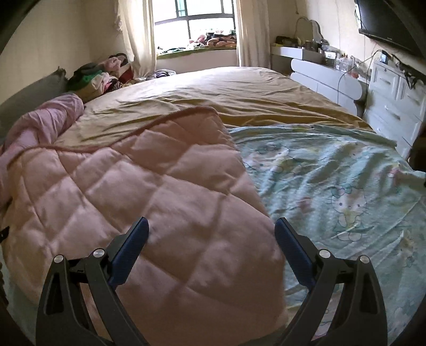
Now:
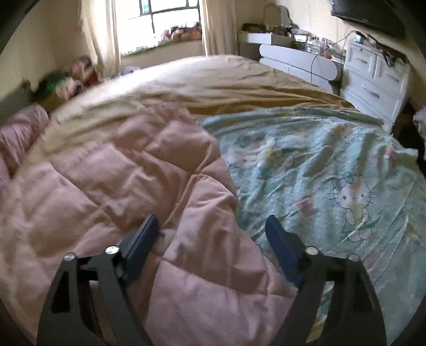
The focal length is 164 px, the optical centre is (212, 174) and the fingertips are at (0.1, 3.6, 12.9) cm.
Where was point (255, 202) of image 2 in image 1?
[264, 196]
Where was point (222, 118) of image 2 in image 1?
[248, 129]
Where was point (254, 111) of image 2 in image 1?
[276, 125]
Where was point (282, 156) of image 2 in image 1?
[293, 165]
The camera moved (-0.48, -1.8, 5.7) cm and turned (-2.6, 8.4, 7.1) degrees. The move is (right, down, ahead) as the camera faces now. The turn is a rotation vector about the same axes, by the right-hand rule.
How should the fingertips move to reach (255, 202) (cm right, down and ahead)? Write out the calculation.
In image 1: (264, 196)
Lens distortion: small
Corrected for the turn = (264, 196) rotated by (2.6, -8.4, -7.1) degrees = (240, 183)
Disparity in y = 183 − 202 = -19 px
Pixels from centre = 183 − 174 = 9 px
Depth = (focal length × move down − pixels from centre × move ahead) / disparity = (164 × (-1.8) − 9 × 5.7) / (-19) = (-295.2 − 51.3) / (-19) = -346.5 / (-19) = 18.2 cm
Right of the camera ≈ 5.0 cm
Down from the camera ≈ 3.2 cm
Offset = (right, down, depth) − fingertips = (5.0, 3.2, 18.2) − (0.1, 3.6, 12.9) = (4.9, -0.4, 5.3) cm
Between the fingers? no
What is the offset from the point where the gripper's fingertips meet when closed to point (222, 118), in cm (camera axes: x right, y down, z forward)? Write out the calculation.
In image 1: (248, 129)
Lens distortion: small
Corrected for the turn = (248, 129) rotated by (2.6, -8.4, -7.1) degrees = (218, 119)
Disparity in x = 218 − 222 = -4 px, too small to triangulate
Estimated depth ≈ 29.5 cm
Right of the camera ≈ 1.9 cm
Down from the camera ≈ -10.6 cm
Offset = (right, down, depth) − fingertips = (1.9, -10.6, 29.5) − (0.1, 3.6, 12.9) = (1.8, -14.2, 16.6) cm
Between the fingers? no
